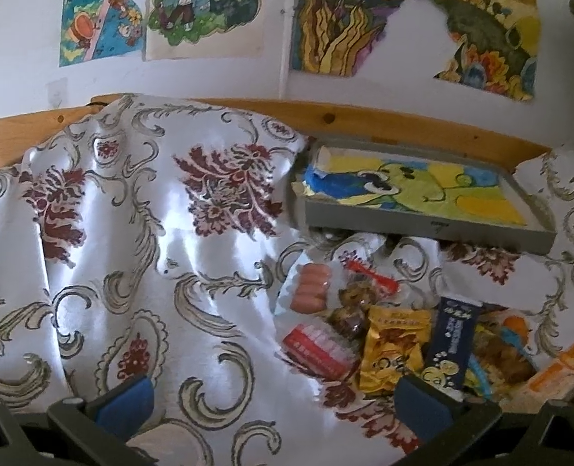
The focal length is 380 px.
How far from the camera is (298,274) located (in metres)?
0.400

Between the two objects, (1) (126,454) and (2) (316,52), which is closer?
(1) (126,454)

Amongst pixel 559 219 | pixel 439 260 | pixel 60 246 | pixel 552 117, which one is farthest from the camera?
pixel 552 117

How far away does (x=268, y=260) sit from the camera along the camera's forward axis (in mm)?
440

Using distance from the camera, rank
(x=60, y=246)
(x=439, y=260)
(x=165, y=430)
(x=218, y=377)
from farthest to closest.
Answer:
(x=439, y=260), (x=60, y=246), (x=218, y=377), (x=165, y=430)

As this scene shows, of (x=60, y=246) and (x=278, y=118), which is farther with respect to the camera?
(x=278, y=118)

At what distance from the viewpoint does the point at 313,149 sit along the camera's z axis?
62.8 cm

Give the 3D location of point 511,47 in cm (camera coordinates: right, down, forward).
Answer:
(47.9, -42.1, 63.7)

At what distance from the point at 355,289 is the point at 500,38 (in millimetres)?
676

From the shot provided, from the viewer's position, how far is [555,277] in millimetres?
397

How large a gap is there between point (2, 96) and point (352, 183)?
95.8 centimetres

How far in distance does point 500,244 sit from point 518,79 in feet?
1.548

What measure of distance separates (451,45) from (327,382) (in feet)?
2.361

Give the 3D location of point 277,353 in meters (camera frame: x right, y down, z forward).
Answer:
(-0.007, 0.090, 0.272)

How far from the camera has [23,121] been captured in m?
0.460

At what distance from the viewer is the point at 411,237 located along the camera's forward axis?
0.460 m

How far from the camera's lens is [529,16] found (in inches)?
23.70

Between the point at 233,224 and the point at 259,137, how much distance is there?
0.193 meters

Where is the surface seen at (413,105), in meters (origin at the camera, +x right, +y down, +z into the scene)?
(0.258, -0.268, 0.715)

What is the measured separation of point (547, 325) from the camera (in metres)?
0.351

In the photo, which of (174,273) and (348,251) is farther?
(348,251)

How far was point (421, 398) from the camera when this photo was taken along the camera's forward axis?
11.0 centimetres

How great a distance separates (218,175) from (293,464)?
1.238ft
